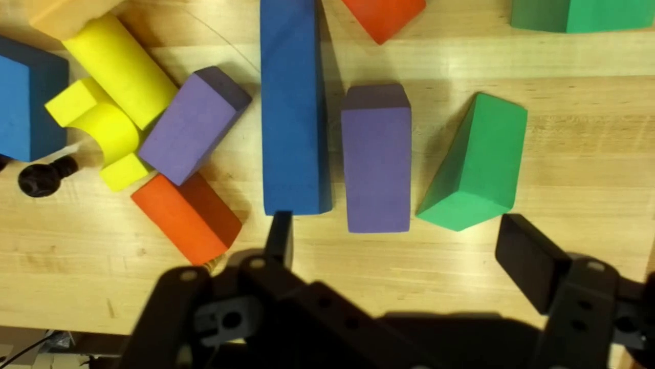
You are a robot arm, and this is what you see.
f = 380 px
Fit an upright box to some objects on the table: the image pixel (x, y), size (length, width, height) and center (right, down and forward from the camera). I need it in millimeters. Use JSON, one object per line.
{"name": "purple block", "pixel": [376, 120], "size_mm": [76, 36, 78], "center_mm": [32, -23, 242]}
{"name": "yellow arch block", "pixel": [104, 47], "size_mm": [68, 33, 38], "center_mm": [-133, -79, 261]}
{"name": "purple block", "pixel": [209, 103], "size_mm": [78, 40, 39], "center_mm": [-91, -44, 271]}
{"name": "yellow arch block", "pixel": [84, 105], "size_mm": [74, 38, 39], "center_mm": [-157, -40, 281]}
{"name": "black chess pawn", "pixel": [36, 180], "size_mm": [25, 18, 43], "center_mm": [-219, -8, 301]}

